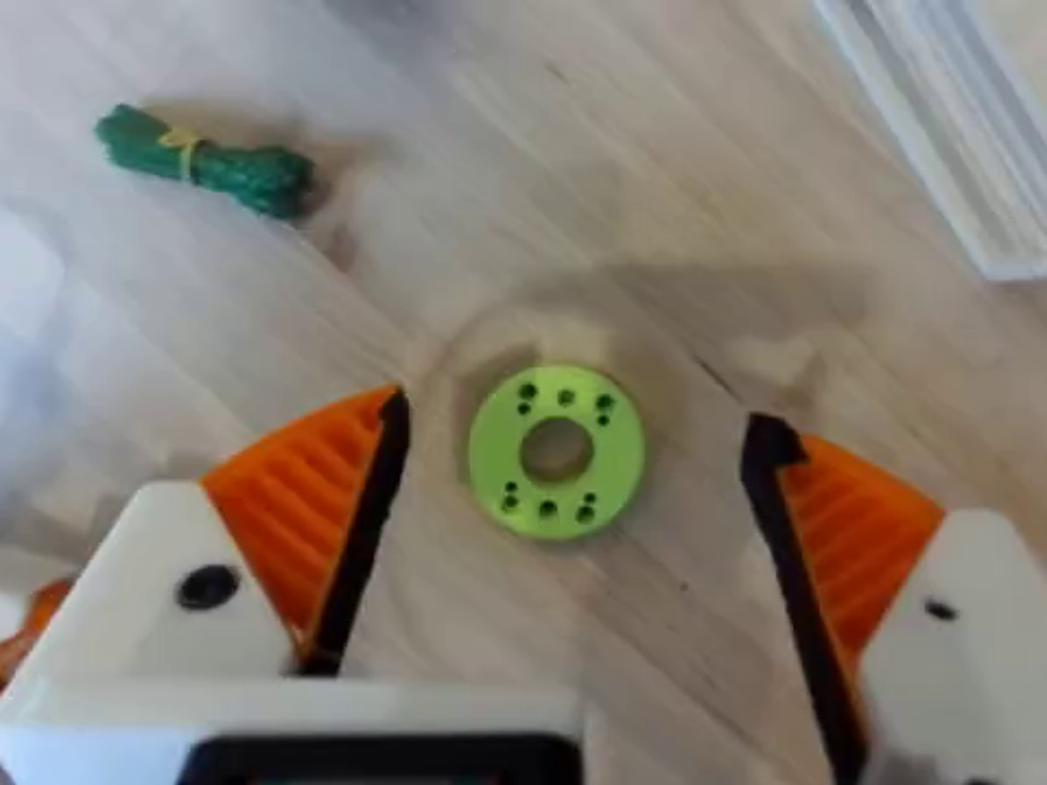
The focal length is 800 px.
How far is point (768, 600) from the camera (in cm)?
42.5
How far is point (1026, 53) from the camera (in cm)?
35.6
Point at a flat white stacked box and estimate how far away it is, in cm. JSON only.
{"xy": [973, 132], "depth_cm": 39.0}
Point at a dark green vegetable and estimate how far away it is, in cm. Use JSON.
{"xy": [204, 160], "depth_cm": 38.4}
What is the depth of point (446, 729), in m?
0.110
